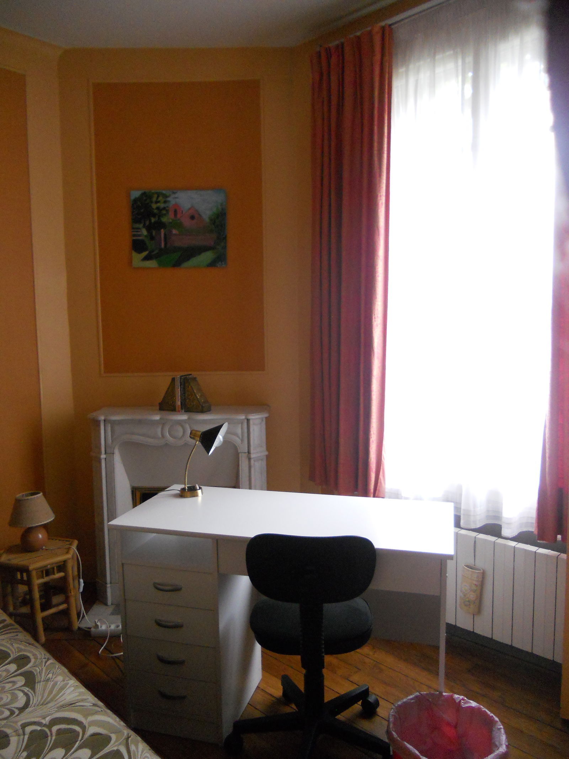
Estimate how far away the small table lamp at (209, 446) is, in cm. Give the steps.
Endpoints: (209, 428), (186, 497)
Physical span ≈ 28.9 cm
Span in the image = √((209 - 186)² + (497 - 428)²) = 73 px
Focal length ≈ 590 px
Distance = focal length · physical span / span in the image = 590 · 28.9 / 73 = 233.6 cm
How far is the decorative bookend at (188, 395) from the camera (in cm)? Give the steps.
Endpoints: (158, 404), (210, 404)
Physical span ≈ 26.8 cm
Span in the image = 210 - 158 = 52 px
Distance = focal length · physical span / span in the image = 590 · 26.8 / 52 = 304.1 cm
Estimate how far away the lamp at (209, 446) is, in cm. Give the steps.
Endpoints: (209, 428), (187, 497)
Physical span ≈ 28.8 cm
Span in the image = √((209 - 187)² + (497 - 428)²) = 72 px
Distance = focal length · physical span / span in the image = 590 · 28.8 / 72 = 236.0 cm
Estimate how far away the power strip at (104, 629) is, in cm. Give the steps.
Endpoints: (90, 630), (121, 630)
Physical span ≈ 14.7 cm
Span in the image = 121 - 90 = 31 px
Distance = focal length · physical span / span in the image = 590 · 14.7 / 31 = 279.8 cm
